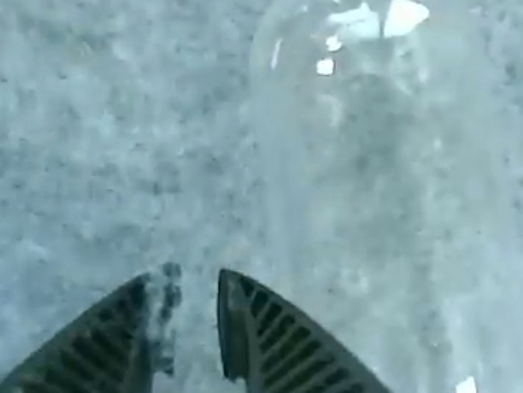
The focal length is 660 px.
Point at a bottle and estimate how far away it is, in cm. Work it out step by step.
Pixel: (384, 141)
Opposite edges: (269, 220), (515, 188)
Size in pixels = √((515 − 269)² + (220 − 188)²) = 248 px
Actual size ≈ 5.4 cm
Depth = focal length × actual size / size in pixels = 660 × 5.4 / 248 = 14.4 cm
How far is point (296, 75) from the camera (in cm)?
13.9
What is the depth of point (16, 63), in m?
0.132
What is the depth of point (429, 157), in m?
0.141
